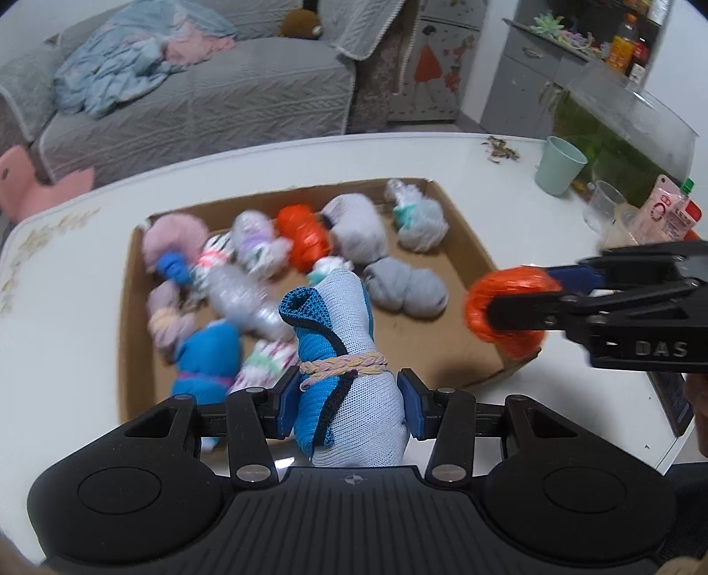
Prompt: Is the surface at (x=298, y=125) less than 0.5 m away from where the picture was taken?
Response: No.

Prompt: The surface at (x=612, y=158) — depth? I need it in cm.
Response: 36.9 cm from the camera.

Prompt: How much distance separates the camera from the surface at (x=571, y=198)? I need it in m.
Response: About 0.452 m.

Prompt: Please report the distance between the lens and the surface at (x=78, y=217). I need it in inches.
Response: About 13.2 in.

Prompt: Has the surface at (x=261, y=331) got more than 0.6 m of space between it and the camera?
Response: No.

